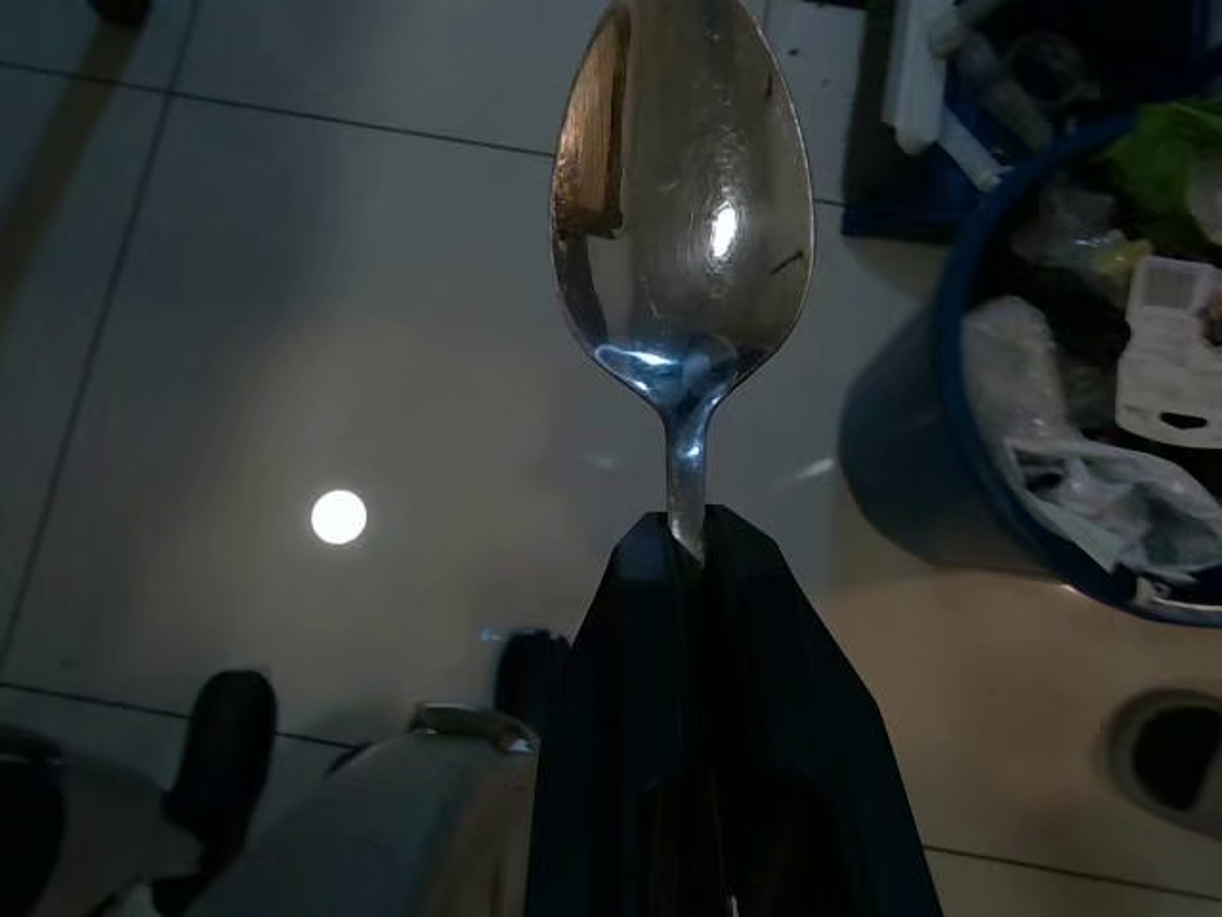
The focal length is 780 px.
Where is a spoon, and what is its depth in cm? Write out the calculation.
Pixel: (682, 201)
Opposite edges: (556, 279), (810, 279)
Apparent size = 810 − 556 = 254 px
Actual size ≈ 3.9 cm
Depth = focal length × actual size ÷ apparent size = 780 × 3.9 ÷ 254 = 12.0 cm
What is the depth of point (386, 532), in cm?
64.9
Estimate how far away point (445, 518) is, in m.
0.650
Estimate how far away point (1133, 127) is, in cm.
41.6
